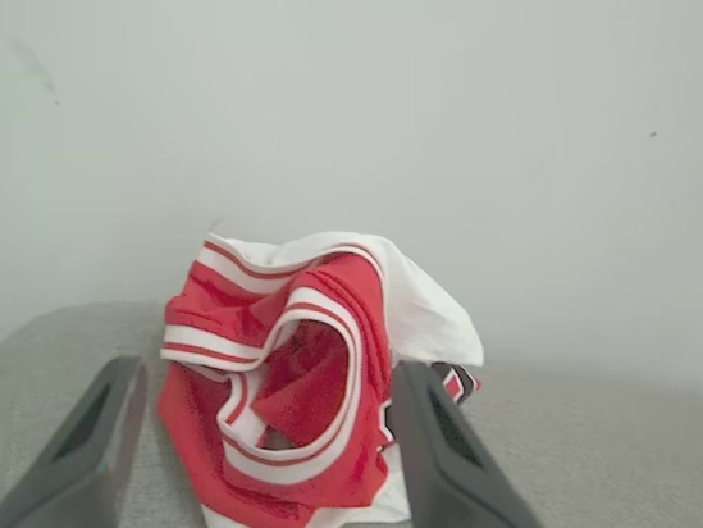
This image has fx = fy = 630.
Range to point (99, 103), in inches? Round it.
18 inches

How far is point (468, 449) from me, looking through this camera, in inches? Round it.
3 inches

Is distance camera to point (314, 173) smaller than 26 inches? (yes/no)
yes

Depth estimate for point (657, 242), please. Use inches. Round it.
27 inches

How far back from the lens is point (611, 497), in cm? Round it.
37 centimetres

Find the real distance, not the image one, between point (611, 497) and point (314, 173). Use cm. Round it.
32 centimetres

